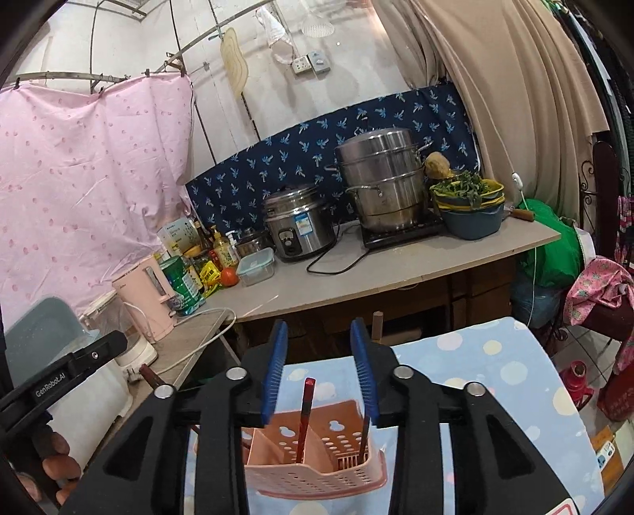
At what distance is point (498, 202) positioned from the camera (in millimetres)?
551

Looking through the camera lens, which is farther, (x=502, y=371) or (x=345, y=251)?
(x=345, y=251)

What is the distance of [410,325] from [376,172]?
690mm

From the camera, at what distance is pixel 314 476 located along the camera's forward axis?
0.176m

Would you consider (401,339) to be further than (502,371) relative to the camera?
Yes

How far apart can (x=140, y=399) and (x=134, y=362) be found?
15.0cm

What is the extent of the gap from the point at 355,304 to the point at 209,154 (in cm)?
111.6

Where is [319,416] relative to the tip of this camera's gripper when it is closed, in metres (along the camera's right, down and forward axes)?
(0.000, 0.118, 0.090)

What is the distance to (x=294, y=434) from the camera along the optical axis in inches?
9.33

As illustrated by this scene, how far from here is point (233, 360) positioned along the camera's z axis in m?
0.748

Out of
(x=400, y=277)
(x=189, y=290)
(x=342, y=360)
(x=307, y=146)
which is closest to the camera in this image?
(x=342, y=360)

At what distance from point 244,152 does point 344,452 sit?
118.9 centimetres

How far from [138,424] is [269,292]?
0.743 meters

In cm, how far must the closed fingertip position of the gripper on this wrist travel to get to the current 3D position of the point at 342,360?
36.3

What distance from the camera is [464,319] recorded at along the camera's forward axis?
76.7cm

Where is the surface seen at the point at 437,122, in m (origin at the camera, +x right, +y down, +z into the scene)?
(0.517, -0.629, 0.846)

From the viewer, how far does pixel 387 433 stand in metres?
0.280

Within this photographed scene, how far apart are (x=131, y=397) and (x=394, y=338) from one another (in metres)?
1.019

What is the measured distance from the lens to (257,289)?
836mm

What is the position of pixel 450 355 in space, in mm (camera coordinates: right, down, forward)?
(228, 155, 361)

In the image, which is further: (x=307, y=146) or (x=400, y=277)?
(x=307, y=146)

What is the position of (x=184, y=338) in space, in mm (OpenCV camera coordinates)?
(-386, 207, 613)

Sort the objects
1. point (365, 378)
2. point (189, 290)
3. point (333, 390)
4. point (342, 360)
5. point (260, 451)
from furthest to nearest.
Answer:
point (189, 290), point (342, 360), point (333, 390), point (260, 451), point (365, 378)

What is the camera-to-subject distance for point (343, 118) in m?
0.936

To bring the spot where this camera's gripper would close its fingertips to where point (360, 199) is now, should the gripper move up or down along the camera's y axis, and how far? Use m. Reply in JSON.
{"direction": "up", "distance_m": 0.252}

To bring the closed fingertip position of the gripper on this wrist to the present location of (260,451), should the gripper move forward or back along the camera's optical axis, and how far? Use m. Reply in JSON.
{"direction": "forward", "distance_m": 0.085}

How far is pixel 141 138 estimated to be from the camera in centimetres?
80.1
